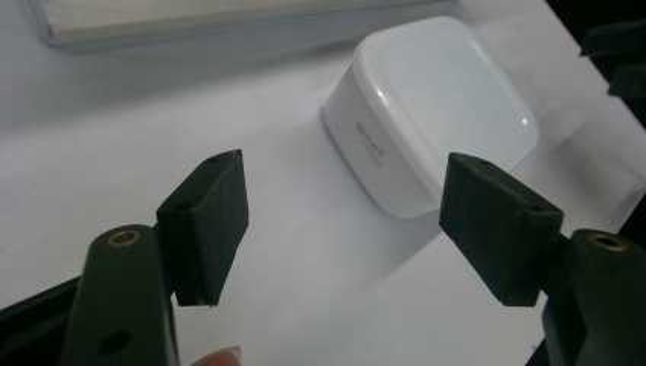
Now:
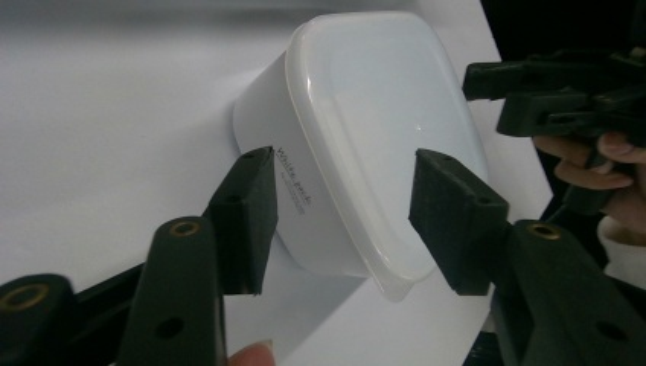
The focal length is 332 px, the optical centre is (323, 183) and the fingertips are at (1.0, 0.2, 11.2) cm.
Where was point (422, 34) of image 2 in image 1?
[456, 29]
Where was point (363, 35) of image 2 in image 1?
[406, 41]
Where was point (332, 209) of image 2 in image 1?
[399, 154]
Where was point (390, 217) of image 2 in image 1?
[443, 155]
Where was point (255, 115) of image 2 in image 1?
[339, 108]
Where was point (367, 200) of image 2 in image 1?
[422, 143]
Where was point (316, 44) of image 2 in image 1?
[372, 53]
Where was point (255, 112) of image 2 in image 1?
[339, 106]
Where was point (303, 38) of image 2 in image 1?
[362, 50]
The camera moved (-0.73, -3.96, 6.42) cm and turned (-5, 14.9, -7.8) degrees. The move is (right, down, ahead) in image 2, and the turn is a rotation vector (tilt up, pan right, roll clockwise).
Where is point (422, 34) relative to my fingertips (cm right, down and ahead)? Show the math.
In image 1: (456, 29)
Lens distortion: small
With the camera's turn undone = (456, 29) rotated by (5, -14.9, 7.8) degrees = (387, 19)
Disparity in x = 387 - 422 = -35 px
Pixels from centre = 387 - 323 = 64 px
Depth = (focal length × move right - pixels from centre × move ahead) / disparity = (332 × (-0.73) - 64 × 6.42) / (-35) = (-242.36 - 410.88) / (-35) = -653.24 / (-35) = 18.7 cm
Right of the camera ≈ 5.7 cm
Down from the camera ≈ -8.5 cm
Offset = (right, down, depth) - fingertips = (5.7, -8.5, 18.7) - (1.0, 0.2, 11.2) = (4.7, -8.7, 7.5) cm
Would closing now pinch that exact spot? no
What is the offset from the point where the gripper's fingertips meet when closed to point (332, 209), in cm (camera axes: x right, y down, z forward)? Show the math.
In image 1: (399, 154)
Lens distortion: small
With the camera's turn undone = (399, 154) rotated by (5, -14.9, 7.8) degrees = (317, 130)
Disparity in y = 130 - 209 = -79 px
Pixels from centre = 130 - 183 = -53 px
Depth = (focal length × move down - pixels from centre × move ahead) / disparity = (332 × (-3.96) - (-53) × 6.42) / (-79) = (-1314.72 - (-340.26)) / (-79) = -974.46 / (-79) = 12.3 cm
Right of the camera = (x - centre x) × depth / focal length = (332 - 323) × 12.3 / 332 = 0.3 cm
Down from the camera = (y - centre y) × depth / focal length = (209 - 183) × 12.3 / 332 = 1.0 cm
Offset = (right, down, depth) - fingertips = (0.3, 1.0, 12.3) - (1.0, 0.2, 11.2) = (-0.7, 0.8, 1.1) cm
Would closing now pinch that exact spot? maybe
